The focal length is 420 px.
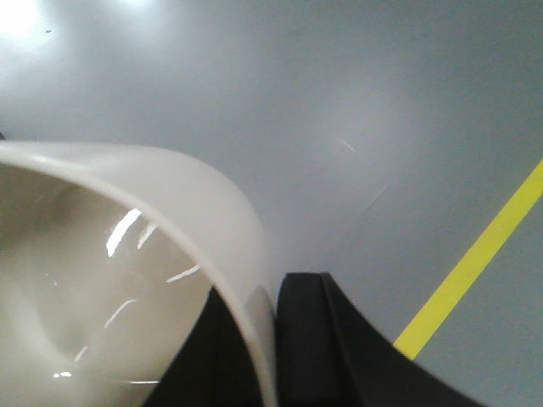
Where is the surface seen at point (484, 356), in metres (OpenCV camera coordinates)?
(0.550, 0.429, 1.098)

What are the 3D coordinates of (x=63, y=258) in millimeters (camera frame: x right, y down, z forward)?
(-76, 25, 154)

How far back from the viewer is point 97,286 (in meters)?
0.16

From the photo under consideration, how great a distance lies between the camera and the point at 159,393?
0.07 m

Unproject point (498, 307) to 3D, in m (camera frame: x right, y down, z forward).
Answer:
(0.611, 0.314, 1.143)

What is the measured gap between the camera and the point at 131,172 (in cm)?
9.5

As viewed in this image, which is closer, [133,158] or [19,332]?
[133,158]

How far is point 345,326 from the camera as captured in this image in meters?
0.09

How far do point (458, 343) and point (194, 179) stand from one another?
1.18m

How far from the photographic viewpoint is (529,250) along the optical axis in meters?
1.21

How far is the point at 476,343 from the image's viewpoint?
3.654ft

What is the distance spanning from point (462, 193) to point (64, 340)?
126.8 centimetres

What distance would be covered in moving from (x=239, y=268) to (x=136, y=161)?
0.121 ft

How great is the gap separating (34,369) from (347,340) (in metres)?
0.12

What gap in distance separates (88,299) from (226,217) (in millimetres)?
79

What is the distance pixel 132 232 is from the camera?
6.18 inches

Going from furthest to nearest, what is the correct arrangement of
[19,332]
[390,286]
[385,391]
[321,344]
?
[390,286], [19,332], [321,344], [385,391]

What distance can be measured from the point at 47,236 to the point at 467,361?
119.0 centimetres

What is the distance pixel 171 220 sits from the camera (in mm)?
86

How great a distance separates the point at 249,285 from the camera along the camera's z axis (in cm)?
9.6

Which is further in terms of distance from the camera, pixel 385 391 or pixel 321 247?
pixel 321 247

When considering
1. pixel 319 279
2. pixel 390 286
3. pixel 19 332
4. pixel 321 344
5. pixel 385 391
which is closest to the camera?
pixel 385 391
